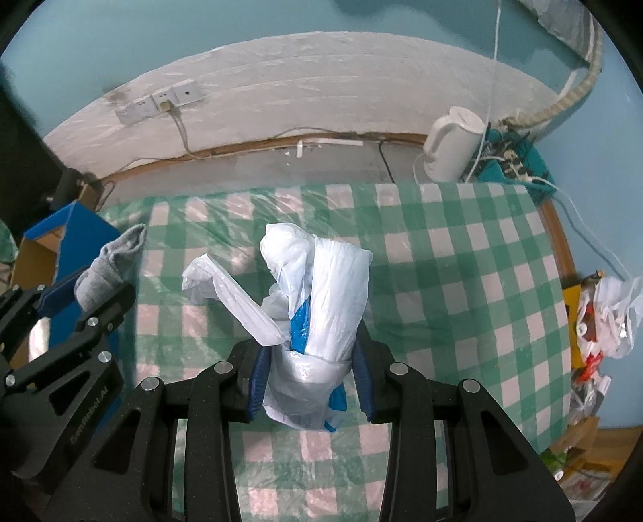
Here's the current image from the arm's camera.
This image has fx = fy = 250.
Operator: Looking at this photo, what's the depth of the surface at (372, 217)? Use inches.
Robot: Around 11.0 in
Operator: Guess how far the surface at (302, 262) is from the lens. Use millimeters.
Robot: Around 98 mm
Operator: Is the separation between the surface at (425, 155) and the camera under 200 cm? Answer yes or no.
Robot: Yes
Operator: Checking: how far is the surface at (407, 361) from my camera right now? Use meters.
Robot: Around 0.234 m
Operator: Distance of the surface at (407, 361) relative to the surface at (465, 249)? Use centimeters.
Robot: Around 15.6 cm
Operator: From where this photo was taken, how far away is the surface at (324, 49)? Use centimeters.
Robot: Around 48.8 cm
